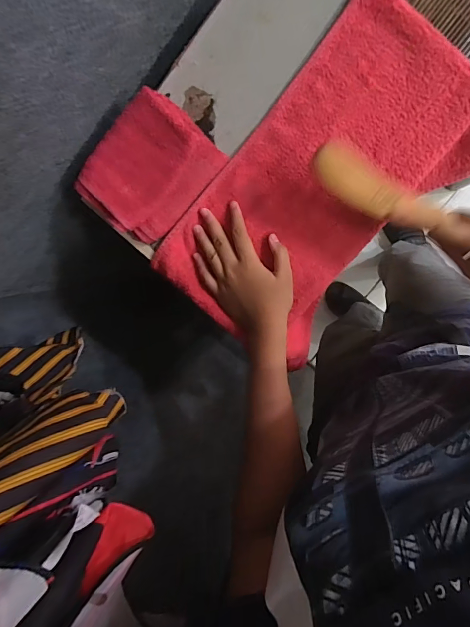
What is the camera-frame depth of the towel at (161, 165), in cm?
44.9
